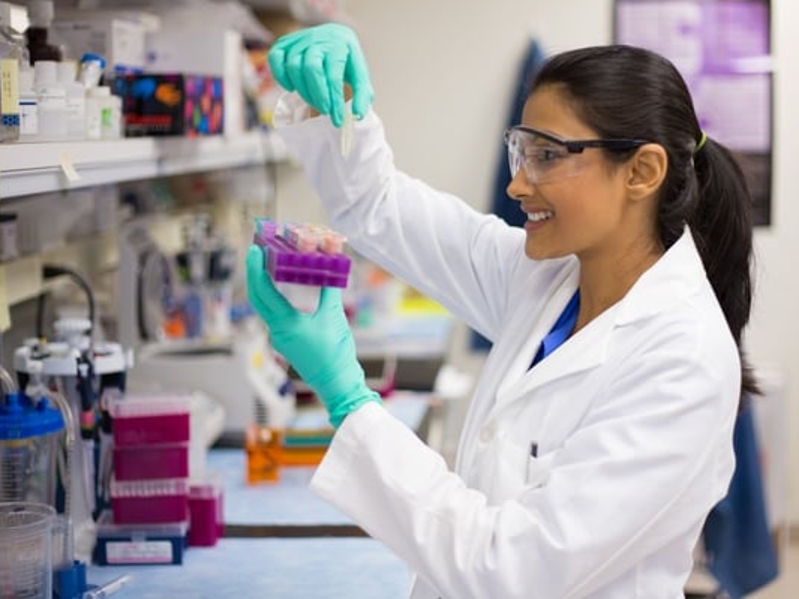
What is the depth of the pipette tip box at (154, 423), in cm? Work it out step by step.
Edges: (111, 421), (190, 417)
Real size ≈ 13.3 cm
Size in the image = √((190 - 111)² + (421 - 417)²) = 79 px
Focal length ≈ 1160 px
Depth = focal length · real size / size in the image = 1160 · 13.3 / 79 = 195.3 cm
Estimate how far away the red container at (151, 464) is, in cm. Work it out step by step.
Edges: (112, 464), (188, 459)
Real size ≈ 12.9 cm
Size in the image = √((188 - 112)² + (464 - 459)²) = 76 px
Depth = focal length · real size / size in the image = 1160 · 12.9 / 76 = 196.9 cm
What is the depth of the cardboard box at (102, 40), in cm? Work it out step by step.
Edges: (51, 34), (146, 42)
Real size ≈ 17.8 cm
Size in the image = √((146 - 51)² + (42 - 34)²) = 95 px
Depth = focal length · real size / size in the image = 1160 · 17.8 / 95 = 217.3 cm
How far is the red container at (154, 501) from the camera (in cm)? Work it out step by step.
Edges: (110, 500), (188, 498)
Real size ≈ 13.2 cm
Size in the image = √((188 - 110)² + (500 - 498)²) = 78 px
Depth = focal length · real size / size in the image = 1160 · 13.2 / 78 = 196.3 cm
